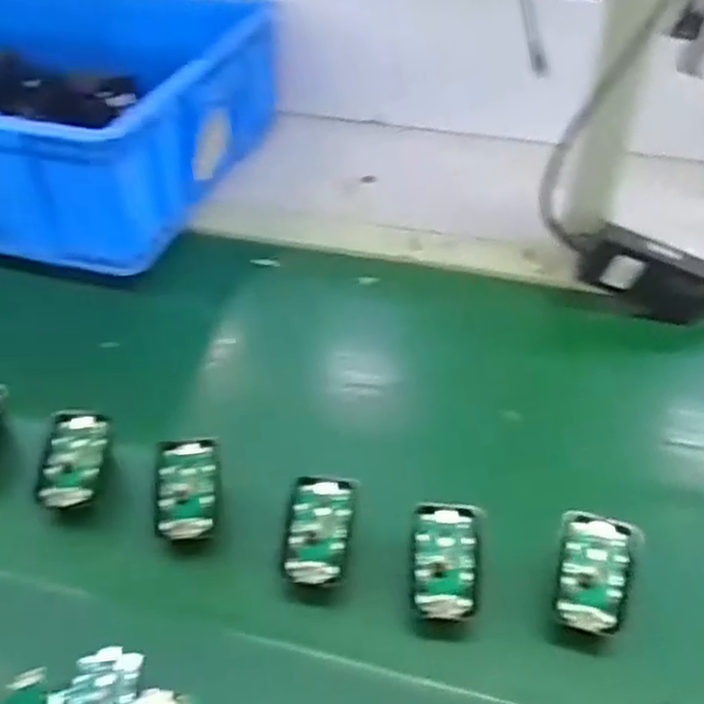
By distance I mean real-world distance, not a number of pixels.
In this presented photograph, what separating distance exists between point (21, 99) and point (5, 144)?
364mm

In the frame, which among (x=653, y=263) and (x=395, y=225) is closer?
(x=653, y=263)

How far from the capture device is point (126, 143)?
67.4 centimetres

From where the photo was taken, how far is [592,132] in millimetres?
624

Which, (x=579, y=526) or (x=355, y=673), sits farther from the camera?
(x=579, y=526)

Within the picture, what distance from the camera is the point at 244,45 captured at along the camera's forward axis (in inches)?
32.73

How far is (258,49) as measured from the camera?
0.884m

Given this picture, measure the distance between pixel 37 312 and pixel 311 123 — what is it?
466 millimetres

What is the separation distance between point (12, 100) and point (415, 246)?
1.826 feet

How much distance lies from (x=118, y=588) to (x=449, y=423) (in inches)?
14.58

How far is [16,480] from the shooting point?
1.775 feet

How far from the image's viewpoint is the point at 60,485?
51.5 centimetres

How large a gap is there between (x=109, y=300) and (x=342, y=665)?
0.408 meters

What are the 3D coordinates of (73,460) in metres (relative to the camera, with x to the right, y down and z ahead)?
(-0.193, 0.075, 0.526)

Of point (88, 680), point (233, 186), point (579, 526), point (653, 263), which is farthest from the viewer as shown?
point (233, 186)

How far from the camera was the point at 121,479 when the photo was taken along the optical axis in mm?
539

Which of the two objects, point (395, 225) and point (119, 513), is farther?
point (395, 225)

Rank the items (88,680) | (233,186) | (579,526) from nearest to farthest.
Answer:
1. (88,680)
2. (579,526)
3. (233,186)

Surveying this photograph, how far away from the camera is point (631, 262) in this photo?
2.102ft

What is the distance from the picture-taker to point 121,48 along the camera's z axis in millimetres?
927

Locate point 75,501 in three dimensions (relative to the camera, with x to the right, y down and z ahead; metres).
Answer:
(-0.188, 0.102, 0.514)

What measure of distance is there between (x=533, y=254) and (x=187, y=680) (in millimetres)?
489

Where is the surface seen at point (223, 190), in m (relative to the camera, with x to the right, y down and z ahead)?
(-0.143, -0.179, 0.844)
